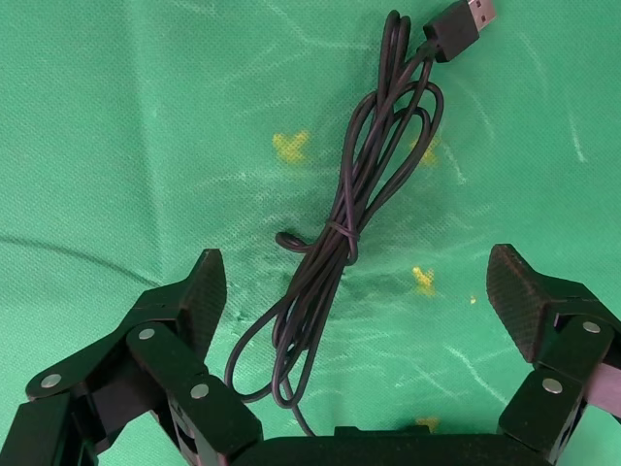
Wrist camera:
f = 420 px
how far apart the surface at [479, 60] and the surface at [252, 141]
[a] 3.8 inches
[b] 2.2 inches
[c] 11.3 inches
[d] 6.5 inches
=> a
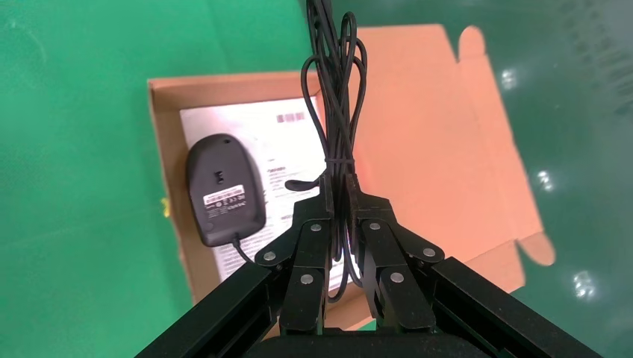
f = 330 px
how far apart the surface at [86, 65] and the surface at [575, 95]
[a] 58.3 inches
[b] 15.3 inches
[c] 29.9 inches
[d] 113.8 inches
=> c
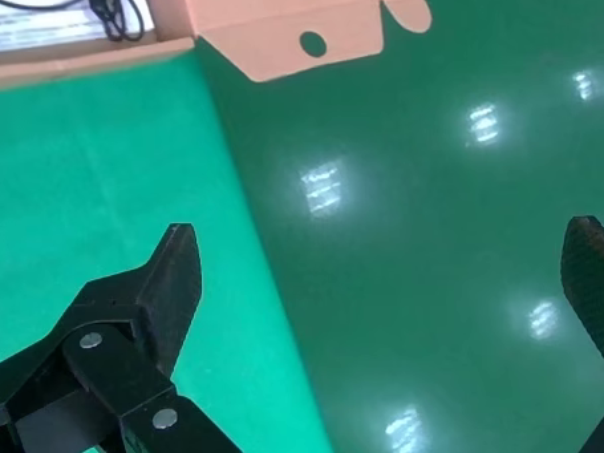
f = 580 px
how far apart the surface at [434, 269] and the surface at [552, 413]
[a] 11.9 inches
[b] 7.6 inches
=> a
